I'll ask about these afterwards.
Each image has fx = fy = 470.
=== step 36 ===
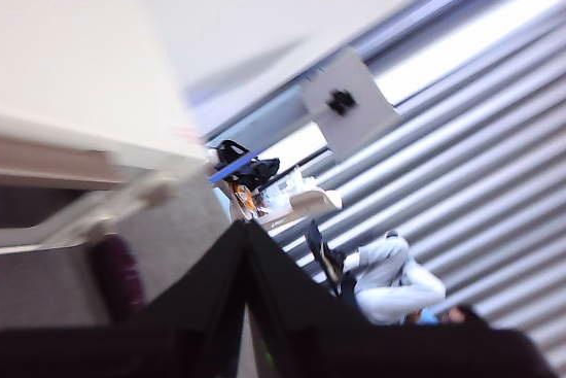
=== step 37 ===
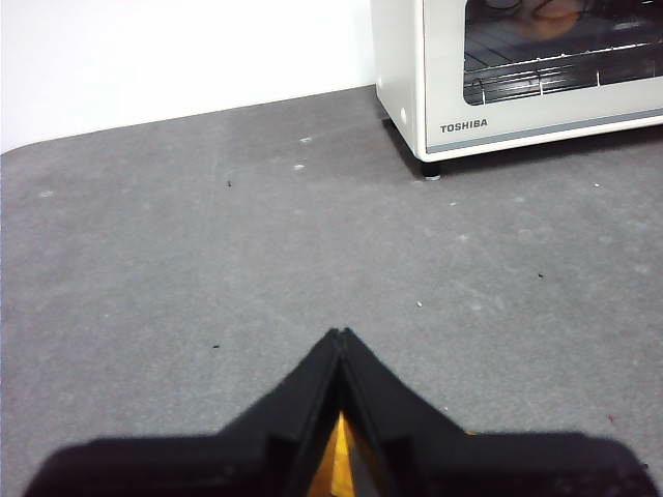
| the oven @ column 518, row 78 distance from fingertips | 0.35 m |
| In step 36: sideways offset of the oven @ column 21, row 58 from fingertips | 0.14 m left |
